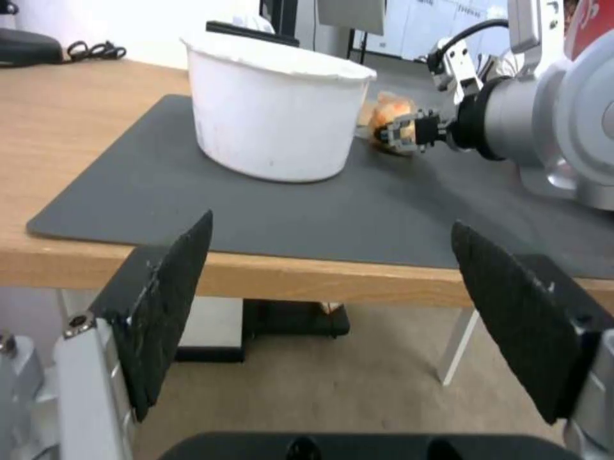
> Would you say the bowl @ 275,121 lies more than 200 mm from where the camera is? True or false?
true
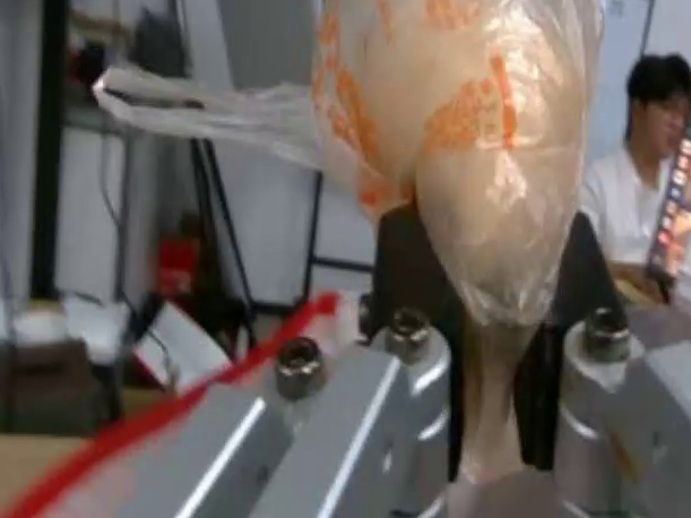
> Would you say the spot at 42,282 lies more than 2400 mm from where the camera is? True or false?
false
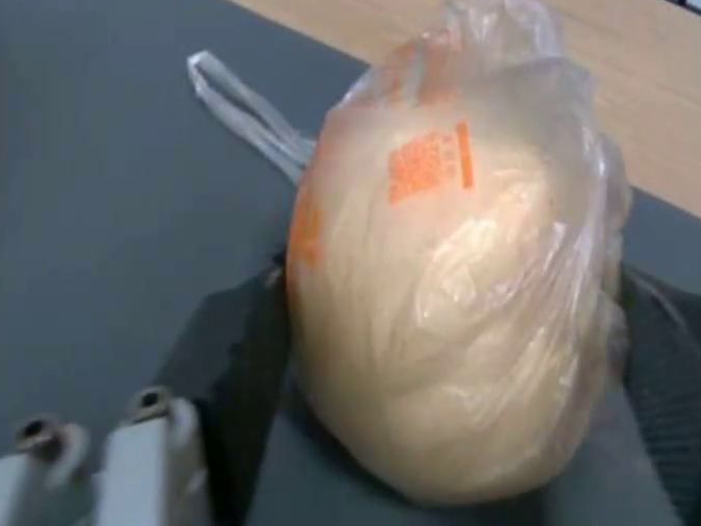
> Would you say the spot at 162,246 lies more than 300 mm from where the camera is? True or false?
false
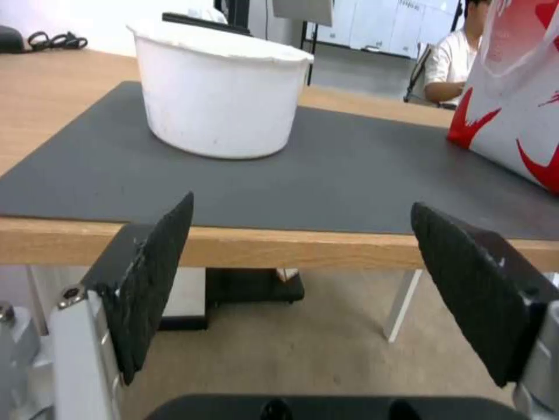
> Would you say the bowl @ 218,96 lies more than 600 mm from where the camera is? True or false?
false
